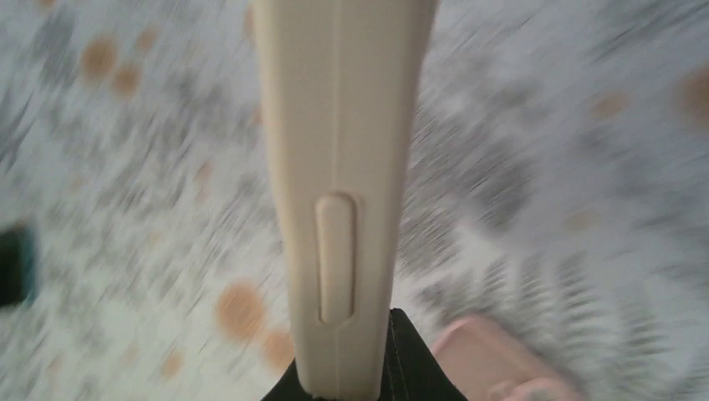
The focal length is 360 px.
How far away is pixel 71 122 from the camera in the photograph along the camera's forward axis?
31.6 centimetres

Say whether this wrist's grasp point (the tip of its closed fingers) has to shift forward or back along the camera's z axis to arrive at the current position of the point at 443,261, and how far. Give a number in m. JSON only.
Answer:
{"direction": "forward", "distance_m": 0.118}

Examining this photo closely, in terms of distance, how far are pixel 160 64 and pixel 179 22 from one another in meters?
0.038

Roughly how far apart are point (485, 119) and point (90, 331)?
0.333 m

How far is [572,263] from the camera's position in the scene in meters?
0.194

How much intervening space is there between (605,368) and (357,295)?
199 millimetres

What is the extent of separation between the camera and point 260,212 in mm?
252

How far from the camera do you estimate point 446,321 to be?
209 mm

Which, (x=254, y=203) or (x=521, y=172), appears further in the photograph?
(x=254, y=203)

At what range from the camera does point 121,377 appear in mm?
268

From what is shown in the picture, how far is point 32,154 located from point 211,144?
0.642 ft

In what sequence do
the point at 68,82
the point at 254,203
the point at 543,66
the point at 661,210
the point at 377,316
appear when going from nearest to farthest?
1. the point at 377,316
2. the point at 661,210
3. the point at 543,66
4. the point at 254,203
5. the point at 68,82

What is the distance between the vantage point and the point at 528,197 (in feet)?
0.670

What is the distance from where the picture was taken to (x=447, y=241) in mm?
214

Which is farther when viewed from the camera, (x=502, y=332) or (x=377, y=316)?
(x=502, y=332)

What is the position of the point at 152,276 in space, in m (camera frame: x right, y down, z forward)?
(-0.155, 0.055, 0.271)

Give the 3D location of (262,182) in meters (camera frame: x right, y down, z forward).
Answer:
(-0.066, -0.015, 0.254)

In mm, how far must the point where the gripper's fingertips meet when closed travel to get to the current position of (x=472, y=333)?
132

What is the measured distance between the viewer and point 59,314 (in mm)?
293

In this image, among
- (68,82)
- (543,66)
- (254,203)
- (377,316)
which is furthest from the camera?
(68,82)

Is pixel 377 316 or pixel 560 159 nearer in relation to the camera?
pixel 377 316

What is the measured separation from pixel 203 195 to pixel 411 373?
0.796ft

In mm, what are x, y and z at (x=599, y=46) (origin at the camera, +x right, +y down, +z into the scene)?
(139, -90, 203)

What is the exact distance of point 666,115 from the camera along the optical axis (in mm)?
190

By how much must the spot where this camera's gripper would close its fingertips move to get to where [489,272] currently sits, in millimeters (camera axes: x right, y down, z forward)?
(75, 6, 110)

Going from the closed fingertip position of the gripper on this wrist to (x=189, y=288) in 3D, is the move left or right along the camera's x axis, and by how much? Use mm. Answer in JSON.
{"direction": "left", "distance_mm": 124}

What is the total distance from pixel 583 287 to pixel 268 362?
195 mm
